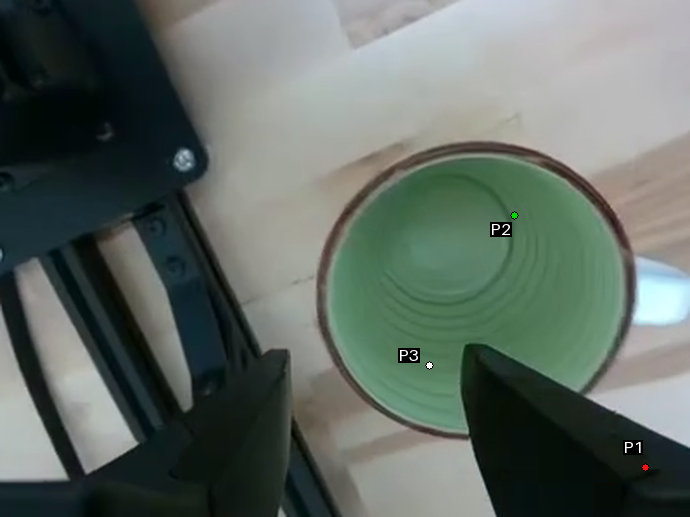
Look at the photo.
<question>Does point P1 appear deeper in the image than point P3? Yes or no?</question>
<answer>no</answer>
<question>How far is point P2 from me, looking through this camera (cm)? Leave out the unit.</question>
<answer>24.2</answer>
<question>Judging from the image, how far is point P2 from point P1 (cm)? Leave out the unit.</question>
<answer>19.0</answer>
